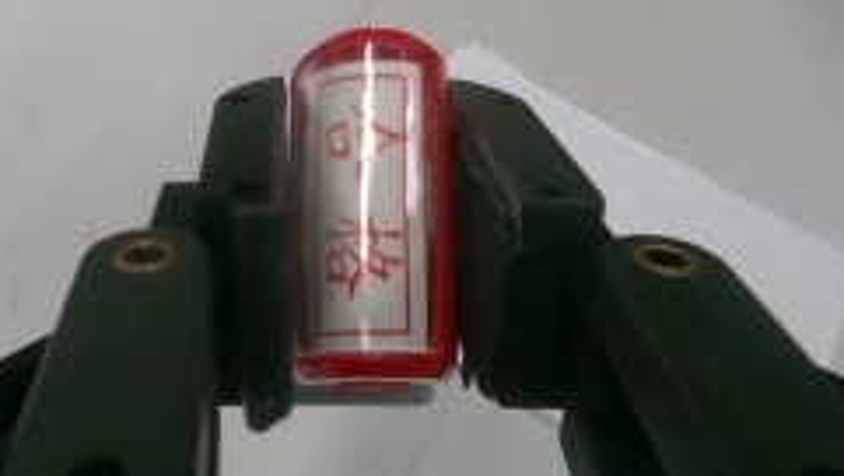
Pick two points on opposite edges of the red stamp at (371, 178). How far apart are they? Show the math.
Actual span ≈ 4.7 cm
Edge pixels: (371, 29), (371, 383)
Span in pixels = 383 − 29 = 354 px
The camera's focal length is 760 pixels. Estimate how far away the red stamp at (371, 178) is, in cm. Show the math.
Distance = focal length × actual span ÷ span in pixels = 760 × 4.7 ÷ 354 = 10.1 cm
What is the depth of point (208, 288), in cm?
7.6
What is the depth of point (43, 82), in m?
0.257
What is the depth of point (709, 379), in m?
0.062
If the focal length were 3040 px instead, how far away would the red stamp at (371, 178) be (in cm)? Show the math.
Distance = focal length × actual span ÷ span in pixels = 3040 × 4.7 ÷ 354 = 40.4 cm
